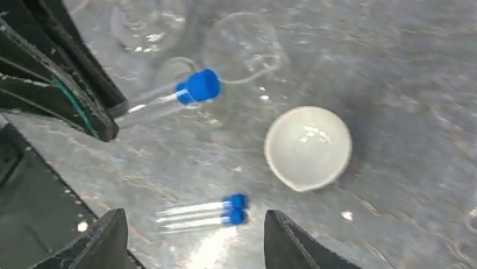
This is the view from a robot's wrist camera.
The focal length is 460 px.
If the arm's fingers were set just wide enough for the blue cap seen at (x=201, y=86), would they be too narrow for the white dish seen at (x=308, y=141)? Yes.
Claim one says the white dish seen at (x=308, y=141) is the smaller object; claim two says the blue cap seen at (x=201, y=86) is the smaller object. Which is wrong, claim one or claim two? Claim one.
